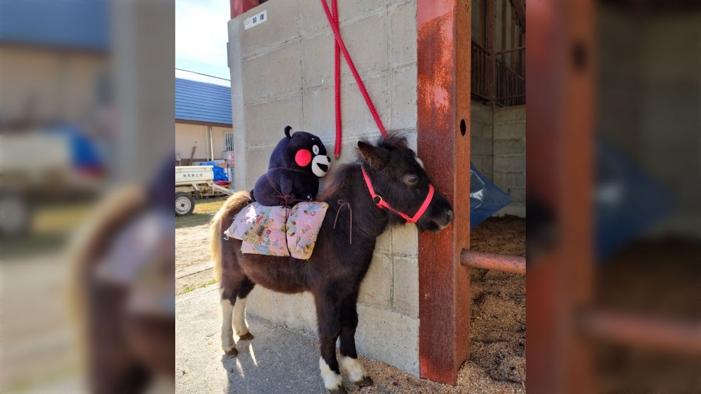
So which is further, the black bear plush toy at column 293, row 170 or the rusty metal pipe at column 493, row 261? black bear plush toy
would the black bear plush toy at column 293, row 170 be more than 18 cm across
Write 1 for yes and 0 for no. 1
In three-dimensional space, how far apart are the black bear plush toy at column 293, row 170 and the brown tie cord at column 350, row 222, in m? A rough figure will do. 0.33
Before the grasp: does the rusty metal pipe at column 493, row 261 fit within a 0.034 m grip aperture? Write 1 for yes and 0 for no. 0
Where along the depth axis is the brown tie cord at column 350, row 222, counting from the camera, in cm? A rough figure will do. 163
